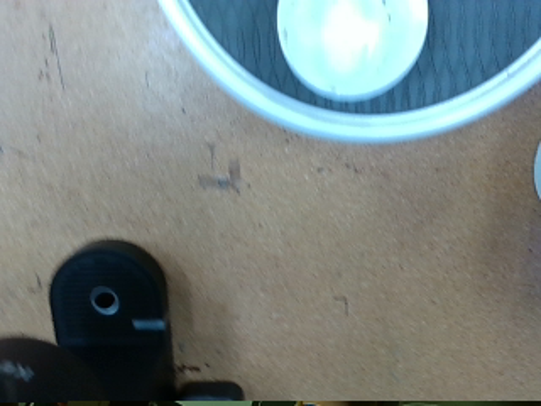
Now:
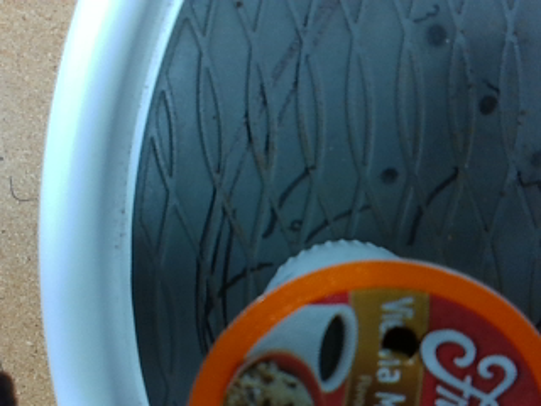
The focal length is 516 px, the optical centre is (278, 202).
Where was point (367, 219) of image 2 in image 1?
out of view
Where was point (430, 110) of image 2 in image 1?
out of view
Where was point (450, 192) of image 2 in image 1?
out of view
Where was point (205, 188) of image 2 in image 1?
out of view
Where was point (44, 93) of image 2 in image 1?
out of view
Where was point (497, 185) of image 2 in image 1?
out of view
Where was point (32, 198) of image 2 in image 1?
out of view
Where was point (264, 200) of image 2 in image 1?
out of view
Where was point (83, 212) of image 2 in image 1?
out of view
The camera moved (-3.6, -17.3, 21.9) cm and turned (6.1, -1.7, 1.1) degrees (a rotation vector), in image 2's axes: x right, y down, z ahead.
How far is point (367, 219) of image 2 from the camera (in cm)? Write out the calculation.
Same point in image 1: out of view, so can't triangulate
Estimated depth ≈ 10.8 cm
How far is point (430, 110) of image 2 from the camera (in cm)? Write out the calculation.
Same point in image 1: out of view, so can't triangulate
Estimated depth ≈ 10.4 cm
